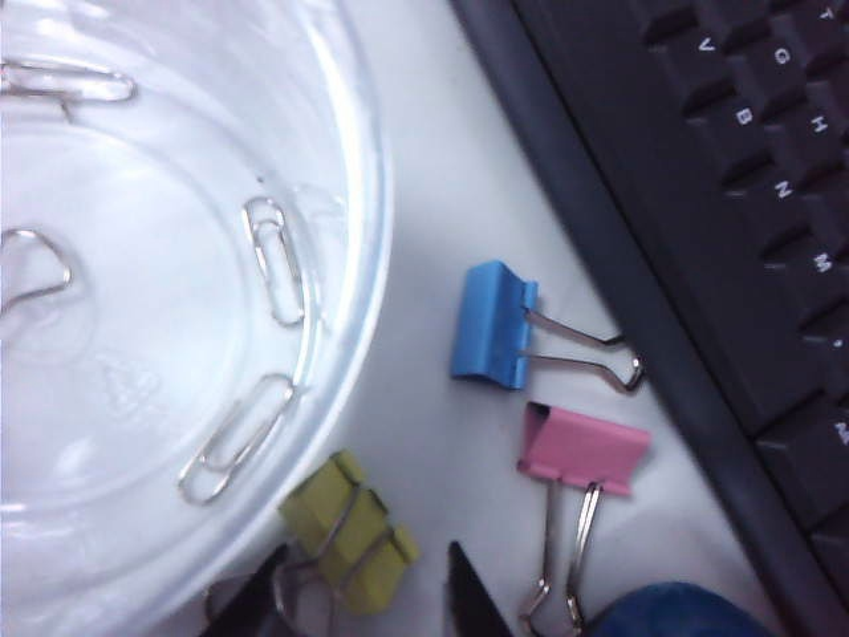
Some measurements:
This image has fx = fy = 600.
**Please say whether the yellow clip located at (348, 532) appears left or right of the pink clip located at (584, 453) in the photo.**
left

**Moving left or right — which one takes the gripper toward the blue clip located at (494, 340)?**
right

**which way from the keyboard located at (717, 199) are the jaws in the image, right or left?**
left

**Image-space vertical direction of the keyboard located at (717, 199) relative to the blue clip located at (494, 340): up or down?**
up

